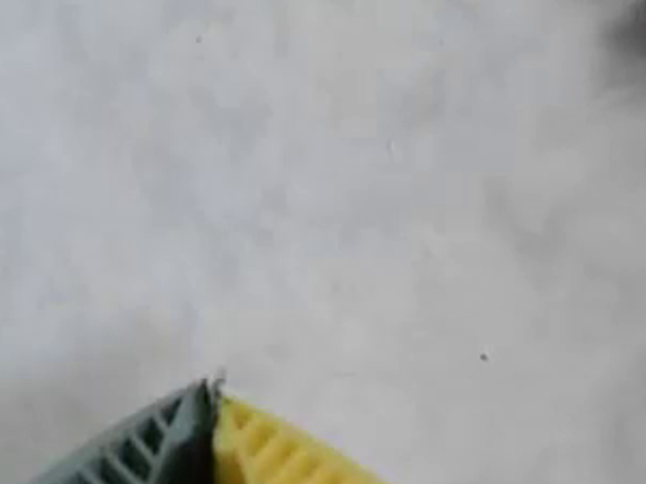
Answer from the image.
> Q: distance between point (209, 63) and point (354, 388) (centimeters)? Round it. Answer in JSON.
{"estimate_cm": 6}
> i need the depth for point (595, 293)
Measure in centimeters. Round it. Answer in JSON.
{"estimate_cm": 15}
> How far would I have to move to get from point (616, 450) to point (388, 282) in a straight line (centimeters)? Round it. Answer in JSON.
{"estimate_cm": 4}
> what depth is point (354, 388) at
Measure in centimeters. Round it. Answer in JSON.
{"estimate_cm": 15}
> Can you tell how far point (392, 362) is from the camera (centimeters)? Round it. Answer in JSON.
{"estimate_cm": 15}
> Between point (595, 293) and point (173, 89), what's the distance (centimeters)? Round it. Answer in JSON.
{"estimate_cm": 8}
